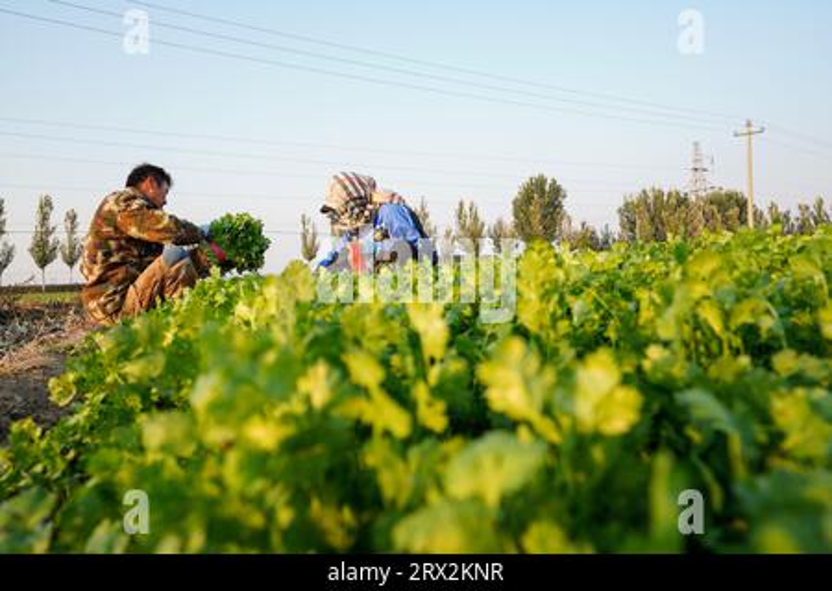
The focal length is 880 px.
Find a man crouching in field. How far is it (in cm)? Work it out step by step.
Location: (139, 250)
Opposite edges: (115, 322), (163, 170)
Size in the image = sqrt((163 - 115)^2 + (322 - 170)^2) = 159 px
Physical size: about 84.4 cm
Distance = focal length * physical size / size in the image = 880 * 84.4 / 159 = 467.1 cm
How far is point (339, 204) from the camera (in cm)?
545.3
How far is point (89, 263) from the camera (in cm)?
465.9
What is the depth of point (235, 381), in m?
1.941
